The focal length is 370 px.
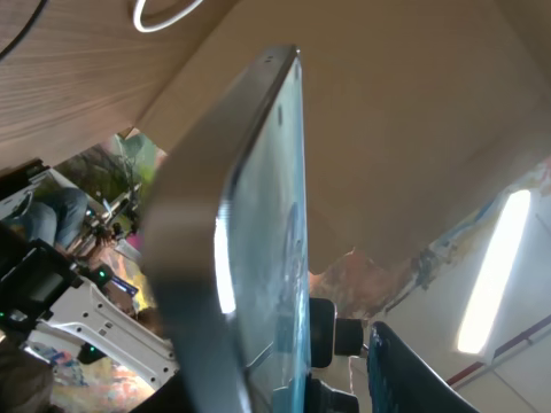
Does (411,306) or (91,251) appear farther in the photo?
(411,306)

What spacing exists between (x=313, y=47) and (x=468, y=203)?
57.6 centimetres

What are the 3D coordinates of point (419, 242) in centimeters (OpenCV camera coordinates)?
(41.7, 10.5, 104.1)

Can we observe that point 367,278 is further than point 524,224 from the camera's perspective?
Yes

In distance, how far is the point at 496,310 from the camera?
7.037ft

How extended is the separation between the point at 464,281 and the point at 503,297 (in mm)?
297

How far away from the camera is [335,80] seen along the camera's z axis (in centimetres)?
85.9

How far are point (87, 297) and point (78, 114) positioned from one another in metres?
0.27

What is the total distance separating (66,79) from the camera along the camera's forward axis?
44.6cm

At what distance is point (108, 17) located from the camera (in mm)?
412

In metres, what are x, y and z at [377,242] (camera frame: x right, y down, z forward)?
(0.294, 0.104, 1.052)

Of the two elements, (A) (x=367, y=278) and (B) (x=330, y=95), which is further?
(A) (x=367, y=278)

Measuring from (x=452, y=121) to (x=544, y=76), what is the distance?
0.737ft

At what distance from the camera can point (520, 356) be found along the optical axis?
2.09 meters

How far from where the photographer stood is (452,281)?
8.643 ft

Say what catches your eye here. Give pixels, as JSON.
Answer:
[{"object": "phone", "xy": [253, 230]}]

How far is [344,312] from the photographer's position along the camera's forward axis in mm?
3082

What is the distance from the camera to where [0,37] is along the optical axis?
0.30 m
